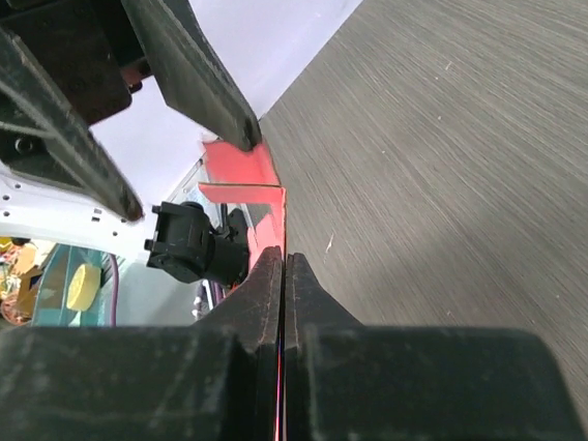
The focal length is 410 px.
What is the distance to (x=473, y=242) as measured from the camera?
36.1 centimetres

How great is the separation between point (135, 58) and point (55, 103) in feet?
0.245

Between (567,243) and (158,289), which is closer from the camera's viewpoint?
(567,243)

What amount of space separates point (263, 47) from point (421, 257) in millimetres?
475

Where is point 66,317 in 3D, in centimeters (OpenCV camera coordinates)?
(-52.0, 22.1, 92.1)

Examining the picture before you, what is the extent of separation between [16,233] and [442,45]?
0.523 m

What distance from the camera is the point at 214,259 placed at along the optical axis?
53.2 centimetres

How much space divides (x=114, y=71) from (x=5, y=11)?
0.043 meters

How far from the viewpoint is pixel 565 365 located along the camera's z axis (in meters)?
0.285

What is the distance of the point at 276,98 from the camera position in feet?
2.298

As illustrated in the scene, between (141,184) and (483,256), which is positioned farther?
(141,184)

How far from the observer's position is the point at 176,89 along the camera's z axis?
16.2 centimetres

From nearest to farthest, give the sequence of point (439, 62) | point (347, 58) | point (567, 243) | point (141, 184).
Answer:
1. point (567, 243)
2. point (439, 62)
3. point (347, 58)
4. point (141, 184)

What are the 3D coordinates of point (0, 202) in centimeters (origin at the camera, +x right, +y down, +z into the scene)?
(-30.9, -1.9, 42.0)

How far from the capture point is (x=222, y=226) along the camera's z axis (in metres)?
0.642

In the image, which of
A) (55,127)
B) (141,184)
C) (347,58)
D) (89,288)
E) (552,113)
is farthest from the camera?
(89,288)

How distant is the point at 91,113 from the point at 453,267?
315 mm

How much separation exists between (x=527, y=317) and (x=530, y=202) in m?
0.095

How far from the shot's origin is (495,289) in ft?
1.099

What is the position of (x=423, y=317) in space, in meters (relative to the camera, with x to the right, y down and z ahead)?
(0.118, 0.088, 0.371)

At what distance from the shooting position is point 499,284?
1.096 feet

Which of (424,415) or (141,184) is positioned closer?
(424,415)

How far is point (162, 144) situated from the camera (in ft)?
2.508
